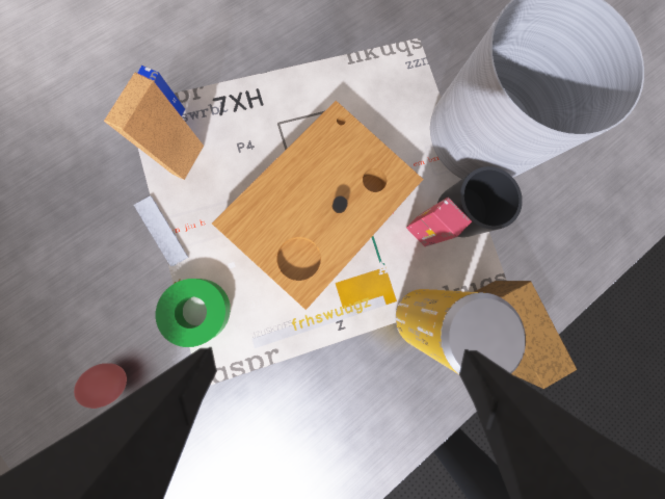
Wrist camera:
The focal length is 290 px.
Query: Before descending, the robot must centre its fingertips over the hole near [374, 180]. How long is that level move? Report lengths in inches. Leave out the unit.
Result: 5.9
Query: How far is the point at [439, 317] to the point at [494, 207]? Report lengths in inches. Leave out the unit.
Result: 7.2
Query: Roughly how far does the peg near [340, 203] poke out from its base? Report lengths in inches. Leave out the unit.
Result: 0.5
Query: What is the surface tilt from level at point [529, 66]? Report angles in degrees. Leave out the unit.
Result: 90
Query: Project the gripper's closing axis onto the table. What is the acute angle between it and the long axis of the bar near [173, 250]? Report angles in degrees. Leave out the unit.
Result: 57
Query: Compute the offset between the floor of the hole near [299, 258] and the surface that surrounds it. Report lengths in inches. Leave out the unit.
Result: 0.4
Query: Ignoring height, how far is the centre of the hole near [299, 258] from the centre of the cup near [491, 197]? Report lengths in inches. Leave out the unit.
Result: 8.1
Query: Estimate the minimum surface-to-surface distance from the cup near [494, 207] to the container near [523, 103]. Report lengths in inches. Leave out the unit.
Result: 0.2
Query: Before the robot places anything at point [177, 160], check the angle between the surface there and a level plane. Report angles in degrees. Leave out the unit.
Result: 90
